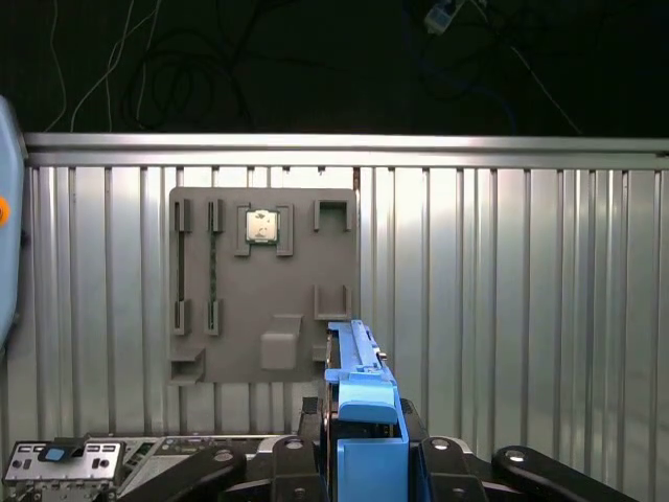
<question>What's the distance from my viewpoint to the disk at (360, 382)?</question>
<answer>The camera is 14.1 cm from the disk at (360, 382).</answer>
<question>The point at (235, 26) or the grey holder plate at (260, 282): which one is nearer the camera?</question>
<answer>The grey holder plate at (260, 282), it seems.</answer>
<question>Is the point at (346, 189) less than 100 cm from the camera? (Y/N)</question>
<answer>Y</answer>
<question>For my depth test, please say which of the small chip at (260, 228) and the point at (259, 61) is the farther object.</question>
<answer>The point at (259, 61) is the more distant one.</answer>
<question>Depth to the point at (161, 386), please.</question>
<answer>I'd say 47.1 cm.</answer>
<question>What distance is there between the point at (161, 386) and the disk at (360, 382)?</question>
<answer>Best guess: 40.4 cm.</answer>
